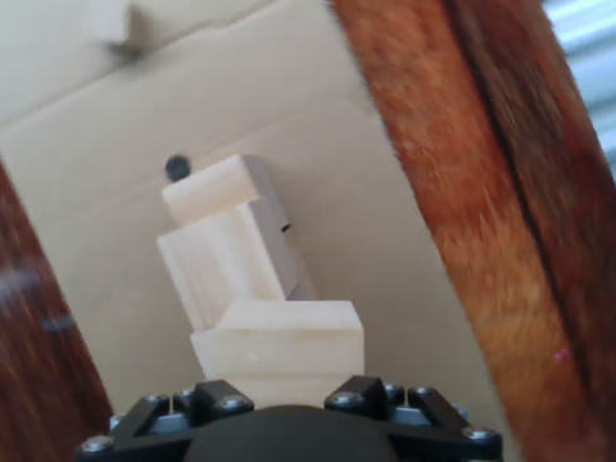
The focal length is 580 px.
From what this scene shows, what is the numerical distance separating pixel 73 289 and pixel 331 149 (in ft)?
0.783

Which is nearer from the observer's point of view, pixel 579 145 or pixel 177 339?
pixel 579 145

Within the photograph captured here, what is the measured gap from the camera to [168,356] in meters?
0.469

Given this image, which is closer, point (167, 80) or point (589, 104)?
point (589, 104)

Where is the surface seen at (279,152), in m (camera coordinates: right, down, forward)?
(-0.022, -0.059, 0.435)

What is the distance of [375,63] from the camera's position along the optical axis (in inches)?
16.75

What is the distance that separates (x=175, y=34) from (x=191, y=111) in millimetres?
58

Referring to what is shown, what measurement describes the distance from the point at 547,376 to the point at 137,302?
32.1 centimetres

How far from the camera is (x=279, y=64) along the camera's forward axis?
42.8 cm

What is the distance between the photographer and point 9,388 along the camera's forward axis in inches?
19.54

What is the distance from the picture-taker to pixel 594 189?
41.8cm

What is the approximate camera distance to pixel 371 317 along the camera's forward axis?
1.453ft

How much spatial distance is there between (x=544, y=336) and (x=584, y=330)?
2.8cm

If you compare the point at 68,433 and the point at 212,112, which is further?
the point at 68,433

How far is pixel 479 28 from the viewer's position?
41.3 centimetres

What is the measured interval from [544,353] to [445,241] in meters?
0.110

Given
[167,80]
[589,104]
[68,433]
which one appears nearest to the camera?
[589,104]

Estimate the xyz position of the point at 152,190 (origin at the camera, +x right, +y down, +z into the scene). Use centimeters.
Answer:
(-12.2, -3.2, 45.2)

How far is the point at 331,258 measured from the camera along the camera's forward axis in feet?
1.445

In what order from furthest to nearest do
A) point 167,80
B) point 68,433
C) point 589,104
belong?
point 68,433, point 167,80, point 589,104

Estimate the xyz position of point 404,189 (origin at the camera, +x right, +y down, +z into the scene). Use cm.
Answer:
(7.2, -3.1, 43.0)

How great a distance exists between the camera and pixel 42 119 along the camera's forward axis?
45.7 centimetres

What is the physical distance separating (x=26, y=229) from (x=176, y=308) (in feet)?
0.468
